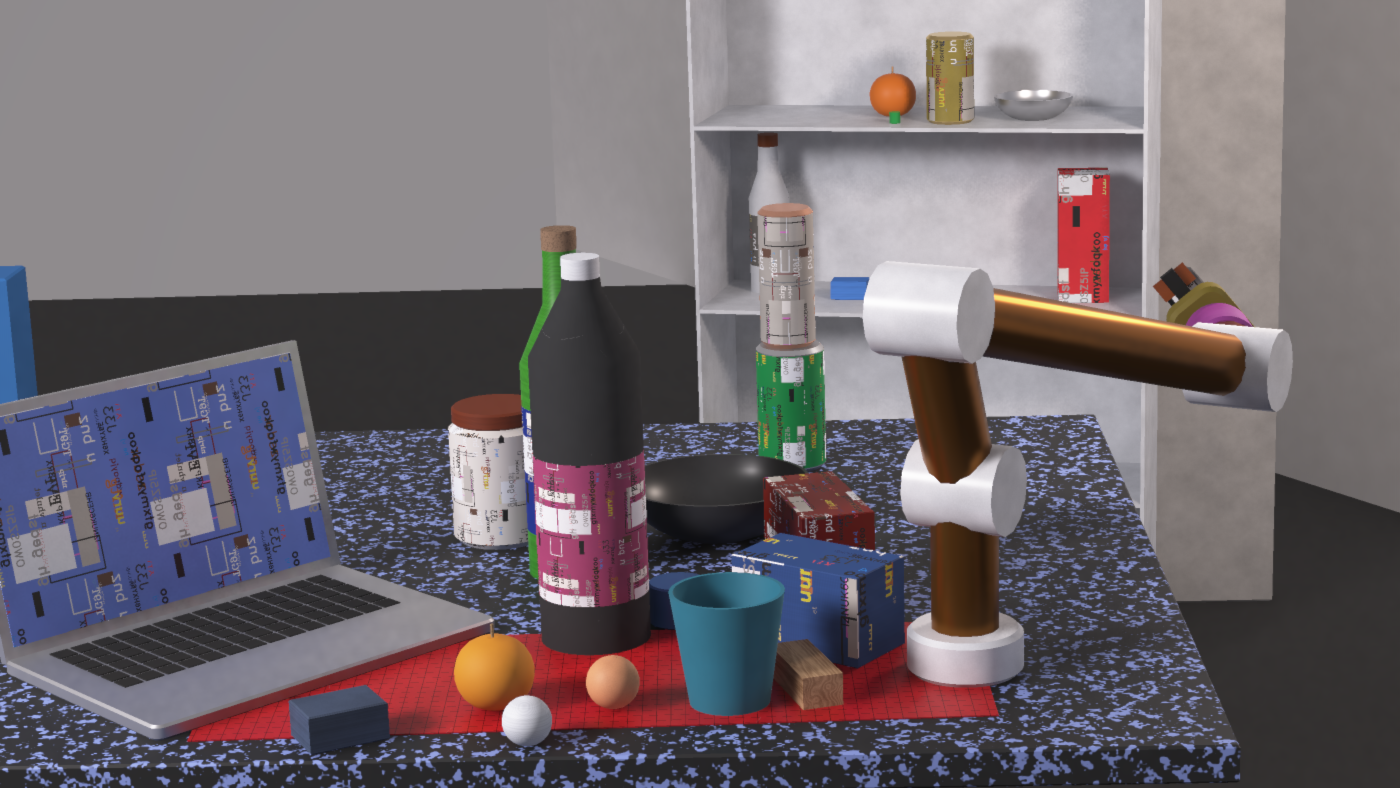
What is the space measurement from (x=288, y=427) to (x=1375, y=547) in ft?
8.402

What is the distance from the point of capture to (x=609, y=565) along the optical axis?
208.4cm

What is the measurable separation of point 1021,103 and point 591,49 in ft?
10.663

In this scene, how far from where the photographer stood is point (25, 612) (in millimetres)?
2111

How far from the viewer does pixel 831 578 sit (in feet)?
6.716

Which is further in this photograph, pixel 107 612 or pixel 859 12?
pixel 859 12

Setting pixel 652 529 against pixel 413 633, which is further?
pixel 652 529

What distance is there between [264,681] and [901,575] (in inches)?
19.62

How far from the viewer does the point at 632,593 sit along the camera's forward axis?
2101 mm

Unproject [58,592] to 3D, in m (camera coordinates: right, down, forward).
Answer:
(-0.512, 0.159, 2.131)

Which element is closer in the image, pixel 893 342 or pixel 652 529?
pixel 893 342

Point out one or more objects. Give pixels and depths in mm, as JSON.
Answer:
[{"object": "can", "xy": [792, 404], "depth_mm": 2566}, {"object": "box", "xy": [833, 595], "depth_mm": 2050}]

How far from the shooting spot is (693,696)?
1974 millimetres

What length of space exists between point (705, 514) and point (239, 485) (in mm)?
401

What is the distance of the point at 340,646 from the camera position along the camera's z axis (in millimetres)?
2106

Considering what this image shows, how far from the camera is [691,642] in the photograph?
6.404 feet

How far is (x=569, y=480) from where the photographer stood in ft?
6.780

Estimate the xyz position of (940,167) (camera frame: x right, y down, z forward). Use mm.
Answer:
(351, -331, 3897)
